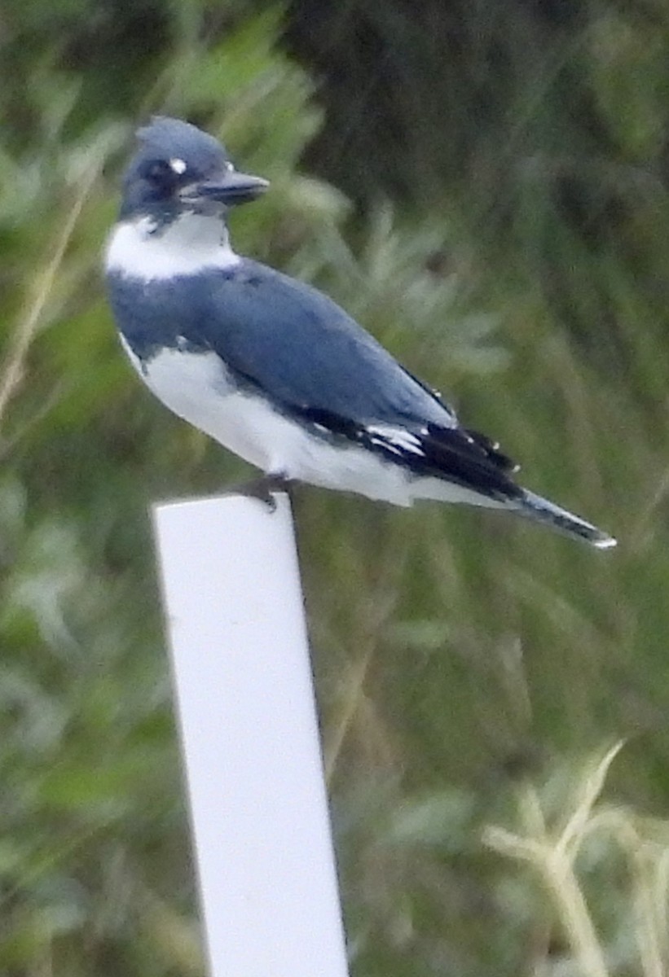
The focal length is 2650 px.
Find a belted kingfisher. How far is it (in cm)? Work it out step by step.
Location: (282, 352)
Endpoints: (121, 211), (602, 547)
Span in the image = √((602 - 121)² + (547 - 211)²) = 587 px
Actual span ≈ 26.0 cm
Depth = focal length · actual span / span in the image = 2650 · 26.0 / 587 = 117.4 cm
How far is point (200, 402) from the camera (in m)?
1.16
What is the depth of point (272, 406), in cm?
117.9
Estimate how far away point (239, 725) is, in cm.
102.9
